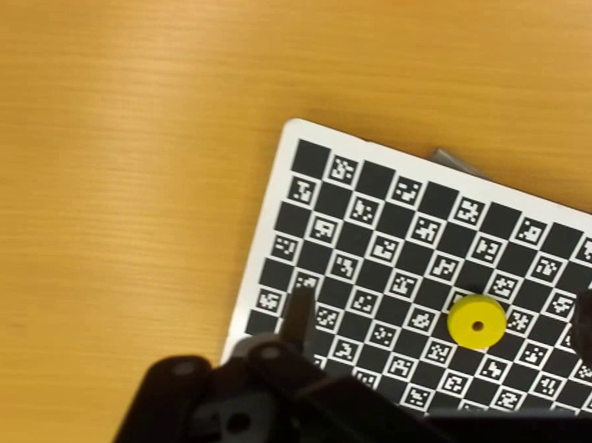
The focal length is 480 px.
<question>From this photo, how wide is the yellow disc at (476, 313)?</question>
<answer>about 4 centimeters</answer>
